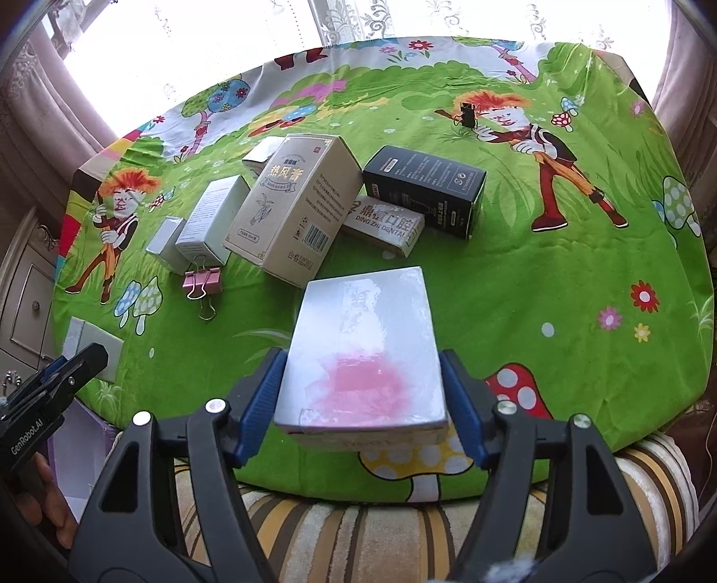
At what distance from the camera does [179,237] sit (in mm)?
208

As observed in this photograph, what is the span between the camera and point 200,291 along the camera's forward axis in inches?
7.52

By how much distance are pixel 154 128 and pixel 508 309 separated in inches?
27.68

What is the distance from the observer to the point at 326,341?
0.382ft

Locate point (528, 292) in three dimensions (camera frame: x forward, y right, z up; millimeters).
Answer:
(159, 109, -9)

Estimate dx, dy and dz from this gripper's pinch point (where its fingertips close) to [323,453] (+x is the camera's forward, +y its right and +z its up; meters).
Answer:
(0.009, -0.024, -0.067)

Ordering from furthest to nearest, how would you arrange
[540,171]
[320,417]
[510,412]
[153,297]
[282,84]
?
[282,84] → [153,297] → [540,171] → [320,417] → [510,412]

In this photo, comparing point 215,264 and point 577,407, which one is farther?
point 215,264

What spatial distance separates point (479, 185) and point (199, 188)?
33.8 cm

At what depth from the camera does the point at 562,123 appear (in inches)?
9.63

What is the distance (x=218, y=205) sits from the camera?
215 millimetres

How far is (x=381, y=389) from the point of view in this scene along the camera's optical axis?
94 millimetres

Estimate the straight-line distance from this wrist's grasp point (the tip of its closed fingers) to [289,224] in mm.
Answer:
85

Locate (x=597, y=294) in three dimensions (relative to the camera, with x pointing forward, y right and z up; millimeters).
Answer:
(144, 168, -11)

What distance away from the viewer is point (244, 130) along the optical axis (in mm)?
382

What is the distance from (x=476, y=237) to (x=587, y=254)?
0.095 m

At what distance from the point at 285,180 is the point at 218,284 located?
0.329 feet

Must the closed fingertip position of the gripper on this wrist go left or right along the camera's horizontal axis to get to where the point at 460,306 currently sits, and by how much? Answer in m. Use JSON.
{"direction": "right", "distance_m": 0.060}

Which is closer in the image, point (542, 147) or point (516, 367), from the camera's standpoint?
point (516, 367)

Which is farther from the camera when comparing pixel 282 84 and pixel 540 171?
pixel 282 84

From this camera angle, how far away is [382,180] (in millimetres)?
185

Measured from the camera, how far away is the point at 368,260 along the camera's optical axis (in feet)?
0.643

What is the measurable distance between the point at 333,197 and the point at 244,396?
0.447 feet

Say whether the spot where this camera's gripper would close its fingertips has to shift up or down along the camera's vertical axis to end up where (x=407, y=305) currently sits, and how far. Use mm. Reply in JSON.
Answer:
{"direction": "up", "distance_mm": 24}

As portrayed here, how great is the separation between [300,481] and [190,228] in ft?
0.719

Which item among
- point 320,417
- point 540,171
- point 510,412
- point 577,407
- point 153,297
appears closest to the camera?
point 510,412

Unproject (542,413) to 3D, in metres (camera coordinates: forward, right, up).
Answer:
(0.121, 0.104, -0.078)
